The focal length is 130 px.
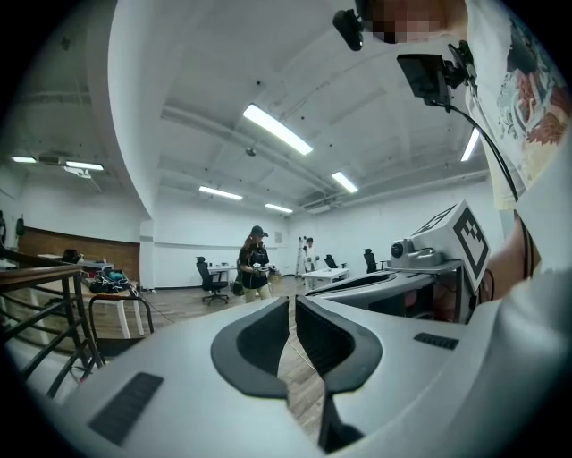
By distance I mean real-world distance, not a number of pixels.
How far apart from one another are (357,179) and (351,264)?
3079 mm

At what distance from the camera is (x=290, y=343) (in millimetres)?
1532

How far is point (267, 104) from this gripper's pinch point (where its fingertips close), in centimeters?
284.0

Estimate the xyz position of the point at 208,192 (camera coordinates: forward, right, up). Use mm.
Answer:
(4190, -2800, 1248)

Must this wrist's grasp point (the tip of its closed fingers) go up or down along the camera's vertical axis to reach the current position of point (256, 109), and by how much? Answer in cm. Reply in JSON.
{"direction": "up", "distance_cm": 150.6}

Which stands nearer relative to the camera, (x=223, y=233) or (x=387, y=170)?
(x=387, y=170)

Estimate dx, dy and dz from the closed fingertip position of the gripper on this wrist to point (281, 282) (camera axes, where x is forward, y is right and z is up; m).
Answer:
(5.149, -0.369, -2.100)

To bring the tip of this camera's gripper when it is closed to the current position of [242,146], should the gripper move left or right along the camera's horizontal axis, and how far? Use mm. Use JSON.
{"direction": "left", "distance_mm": 1018}

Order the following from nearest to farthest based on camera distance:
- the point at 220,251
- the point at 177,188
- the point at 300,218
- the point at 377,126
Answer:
the point at 377,126 < the point at 177,188 < the point at 220,251 < the point at 300,218

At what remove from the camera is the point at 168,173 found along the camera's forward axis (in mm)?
2925

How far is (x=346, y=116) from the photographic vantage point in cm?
209.3

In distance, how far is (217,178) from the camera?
359.8 centimetres

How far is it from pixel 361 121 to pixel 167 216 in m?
5.92

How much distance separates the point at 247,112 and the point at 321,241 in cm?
509.9

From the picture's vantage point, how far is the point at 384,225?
13.114 ft

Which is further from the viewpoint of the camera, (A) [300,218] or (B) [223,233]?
(A) [300,218]

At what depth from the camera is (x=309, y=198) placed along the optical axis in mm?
5464

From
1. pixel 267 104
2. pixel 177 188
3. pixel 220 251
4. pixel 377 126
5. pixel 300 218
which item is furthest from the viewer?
pixel 300 218

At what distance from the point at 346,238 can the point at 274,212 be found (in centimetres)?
353.2

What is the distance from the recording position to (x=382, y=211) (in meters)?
4.07

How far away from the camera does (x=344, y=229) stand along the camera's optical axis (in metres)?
4.99

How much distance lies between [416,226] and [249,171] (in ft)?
17.49

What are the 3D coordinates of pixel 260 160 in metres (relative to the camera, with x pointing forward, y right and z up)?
(3.262, -0.765, 1.776)

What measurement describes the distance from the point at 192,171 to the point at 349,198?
504.2cm

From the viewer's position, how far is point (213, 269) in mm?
3950

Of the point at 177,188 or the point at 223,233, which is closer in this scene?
the point at 177,188

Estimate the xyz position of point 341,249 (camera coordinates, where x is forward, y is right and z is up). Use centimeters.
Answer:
(499.3, 198.6, -77.6)
